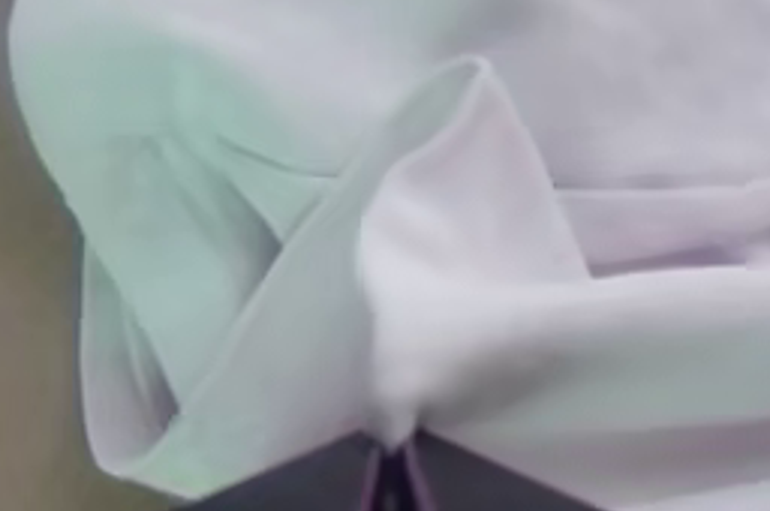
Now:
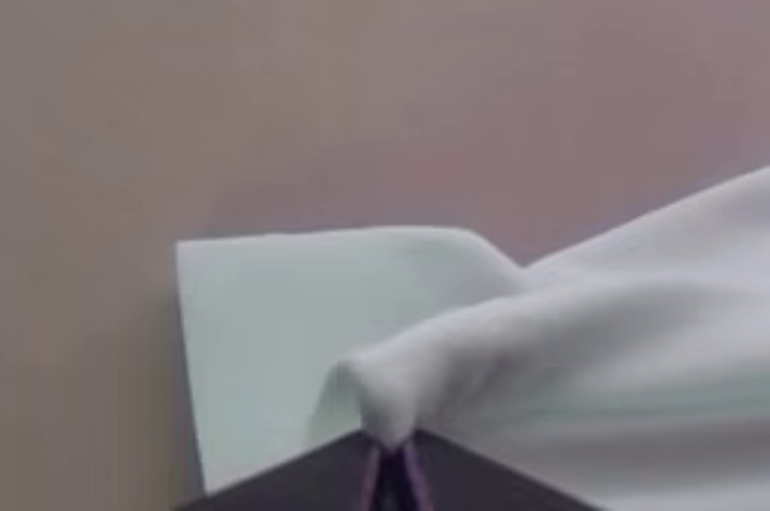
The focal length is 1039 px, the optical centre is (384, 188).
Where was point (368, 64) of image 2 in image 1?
out of view
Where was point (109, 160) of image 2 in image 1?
out of view
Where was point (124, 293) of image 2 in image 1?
out of view
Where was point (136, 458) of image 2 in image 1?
out of view
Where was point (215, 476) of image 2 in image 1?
out of view
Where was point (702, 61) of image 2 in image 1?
out of view
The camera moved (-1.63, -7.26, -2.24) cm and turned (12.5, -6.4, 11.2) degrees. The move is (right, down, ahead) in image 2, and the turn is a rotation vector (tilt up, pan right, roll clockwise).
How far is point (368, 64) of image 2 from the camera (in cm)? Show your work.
Match in image 1: out of view, so can't triangulate
Depth ~ 31.1 cm
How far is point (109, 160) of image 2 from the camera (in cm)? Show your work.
Match in image 1: out of view, so can't triangulate
Depth ~ 27.2 cm
